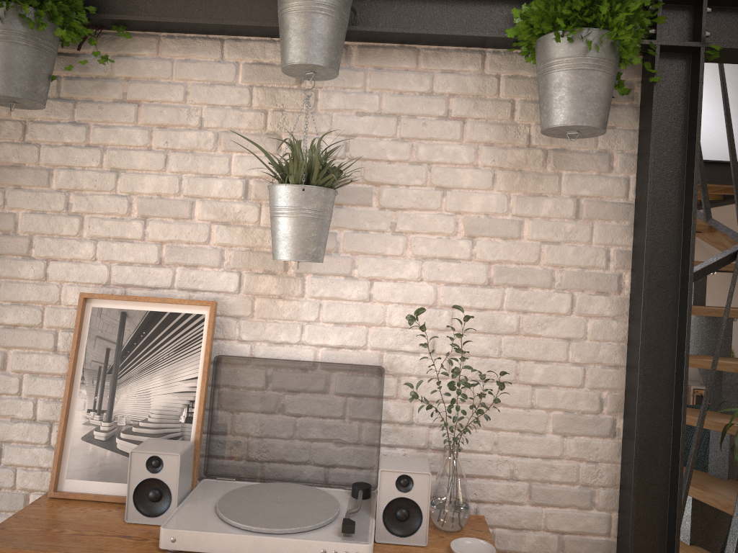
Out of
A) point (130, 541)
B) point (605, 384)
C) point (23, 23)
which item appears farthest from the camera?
point (605, 384)

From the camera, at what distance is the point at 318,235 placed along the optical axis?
1708mm

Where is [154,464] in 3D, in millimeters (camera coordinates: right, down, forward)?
(-560, 561, 1667)

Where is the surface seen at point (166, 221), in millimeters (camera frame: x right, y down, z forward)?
(-619, -86, 1956)

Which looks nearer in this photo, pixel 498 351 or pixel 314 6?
pixel 314 6

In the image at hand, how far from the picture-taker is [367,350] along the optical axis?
192cm

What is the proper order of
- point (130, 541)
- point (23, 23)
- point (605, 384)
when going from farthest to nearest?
point (605, 384)
point (23, 23)
point (130, 541)

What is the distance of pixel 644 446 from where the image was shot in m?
1.84

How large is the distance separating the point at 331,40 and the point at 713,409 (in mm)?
2524

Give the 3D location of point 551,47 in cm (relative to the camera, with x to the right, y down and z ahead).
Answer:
(48, -53, 168)

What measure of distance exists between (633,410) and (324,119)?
1237 millimetres

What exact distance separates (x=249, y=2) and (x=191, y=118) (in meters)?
0.39

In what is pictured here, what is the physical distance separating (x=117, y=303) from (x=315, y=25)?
3.27 ft

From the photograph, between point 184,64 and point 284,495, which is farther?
point 184,64

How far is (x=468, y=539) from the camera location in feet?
5.42

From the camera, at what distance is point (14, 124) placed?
6.50ft

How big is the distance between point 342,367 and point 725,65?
3386mm

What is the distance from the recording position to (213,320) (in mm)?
1880

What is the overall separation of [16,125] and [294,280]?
990mm

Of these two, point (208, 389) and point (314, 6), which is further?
point (208, 389)

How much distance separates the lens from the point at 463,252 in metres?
1.92

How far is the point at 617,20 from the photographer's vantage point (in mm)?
1603

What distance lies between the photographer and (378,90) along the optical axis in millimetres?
1940
